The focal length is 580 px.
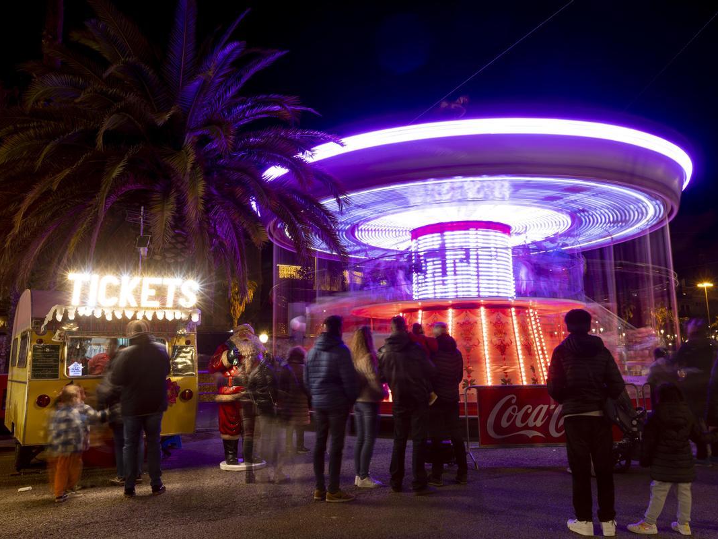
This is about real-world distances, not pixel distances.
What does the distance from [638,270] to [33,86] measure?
17.7m

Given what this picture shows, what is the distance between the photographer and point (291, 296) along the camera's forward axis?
44.0 metres

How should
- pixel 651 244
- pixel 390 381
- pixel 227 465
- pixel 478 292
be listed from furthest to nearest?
pixel 651 244, pixel 478 292, pixel 227 465, pixel 390 381

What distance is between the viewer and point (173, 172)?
10.3 metres

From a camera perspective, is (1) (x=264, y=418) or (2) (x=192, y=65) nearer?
(1) (x=264, y=418)

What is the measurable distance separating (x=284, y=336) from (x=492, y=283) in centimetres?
1831

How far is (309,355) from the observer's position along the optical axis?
5703mm

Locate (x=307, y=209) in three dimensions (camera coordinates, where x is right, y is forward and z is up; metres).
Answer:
(-1.02, 11.38, 1.18)

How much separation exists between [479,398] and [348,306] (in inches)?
274

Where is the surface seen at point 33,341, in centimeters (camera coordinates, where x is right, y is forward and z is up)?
(-412, 733, -91)

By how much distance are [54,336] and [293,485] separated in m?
3.78

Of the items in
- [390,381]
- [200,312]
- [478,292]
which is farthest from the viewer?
[478,292]

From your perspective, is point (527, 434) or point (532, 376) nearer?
point (527, 434)

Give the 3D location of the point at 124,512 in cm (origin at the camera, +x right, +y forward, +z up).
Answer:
(-208, 515, -216)

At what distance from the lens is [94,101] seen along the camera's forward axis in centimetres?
1000

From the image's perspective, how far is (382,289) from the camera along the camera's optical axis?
1334 cm

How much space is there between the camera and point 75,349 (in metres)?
7.85

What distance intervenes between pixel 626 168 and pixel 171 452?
8.78 m

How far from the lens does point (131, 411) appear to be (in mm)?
5763

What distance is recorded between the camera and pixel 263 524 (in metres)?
4.64

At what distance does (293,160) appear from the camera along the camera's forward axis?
10.9 metres

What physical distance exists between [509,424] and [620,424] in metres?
3.10

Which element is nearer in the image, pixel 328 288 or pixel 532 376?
pixel 532 376
